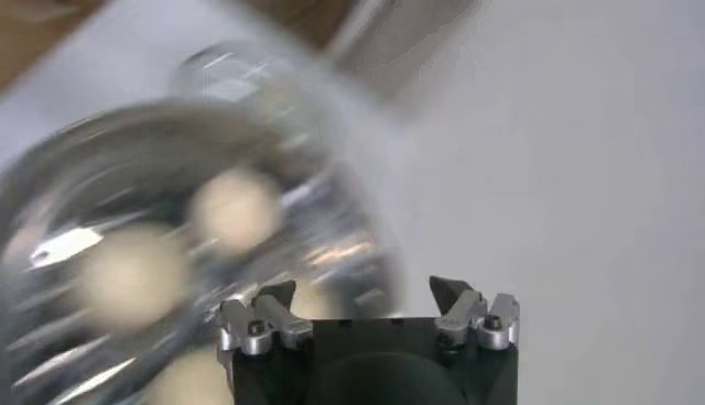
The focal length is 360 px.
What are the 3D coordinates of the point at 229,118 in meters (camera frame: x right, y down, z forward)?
(-0.114, -0.082, 0.329)

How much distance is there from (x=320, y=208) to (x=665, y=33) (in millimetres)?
465

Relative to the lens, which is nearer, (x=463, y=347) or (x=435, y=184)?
(x=463, y=347)

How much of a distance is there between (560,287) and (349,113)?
0.51 metres

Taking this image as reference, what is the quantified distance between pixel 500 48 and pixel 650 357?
51.8 centimetres

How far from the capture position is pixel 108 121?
0.27 meters

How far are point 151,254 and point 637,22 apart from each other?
0.62 meters

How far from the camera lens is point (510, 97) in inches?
23.84

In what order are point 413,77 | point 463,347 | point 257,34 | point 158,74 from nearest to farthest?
point 463,347, point 158,74, point 257,34, point 413,77

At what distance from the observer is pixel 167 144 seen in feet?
1.08

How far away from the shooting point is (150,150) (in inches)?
12.69

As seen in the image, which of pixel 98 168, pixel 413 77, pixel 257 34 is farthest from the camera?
pixel 413 77

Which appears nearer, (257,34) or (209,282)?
(209,282)

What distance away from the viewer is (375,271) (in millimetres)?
362

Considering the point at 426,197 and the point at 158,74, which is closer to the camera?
the point at 158,74

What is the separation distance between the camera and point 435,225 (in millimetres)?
683

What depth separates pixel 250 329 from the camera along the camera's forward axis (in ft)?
0.47

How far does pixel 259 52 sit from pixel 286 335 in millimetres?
668

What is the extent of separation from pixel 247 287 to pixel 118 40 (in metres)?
0.46

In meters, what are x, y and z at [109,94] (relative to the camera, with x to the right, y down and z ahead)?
(-0.339, -0.159, 0.496)

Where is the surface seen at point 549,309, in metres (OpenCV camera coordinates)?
(0.247, 0.129, 0.459)

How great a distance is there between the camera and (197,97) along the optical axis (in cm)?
57.1

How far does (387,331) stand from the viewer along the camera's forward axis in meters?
0.15
